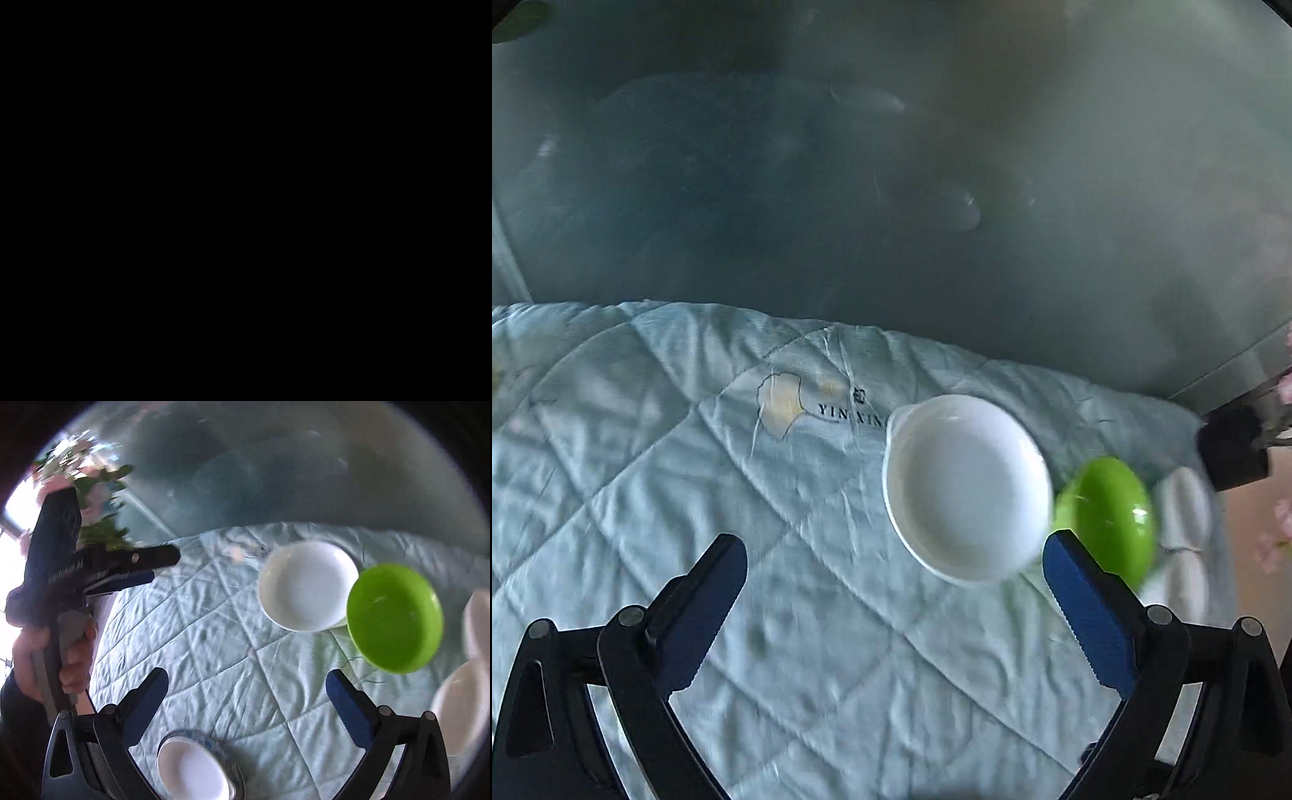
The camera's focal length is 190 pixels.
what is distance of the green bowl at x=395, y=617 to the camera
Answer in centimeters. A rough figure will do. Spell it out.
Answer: nineteen centimetres
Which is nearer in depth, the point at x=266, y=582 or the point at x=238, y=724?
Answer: the point at x=238, y=724
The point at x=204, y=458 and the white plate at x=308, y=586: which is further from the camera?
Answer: the point at x=204, y=458
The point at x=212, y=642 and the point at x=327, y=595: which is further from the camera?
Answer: the point at x=212, y=642
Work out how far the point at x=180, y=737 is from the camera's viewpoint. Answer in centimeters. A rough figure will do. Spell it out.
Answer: twenty-four centimetres
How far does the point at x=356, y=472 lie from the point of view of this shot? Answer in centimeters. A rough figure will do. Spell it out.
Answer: twenty-six centimetres
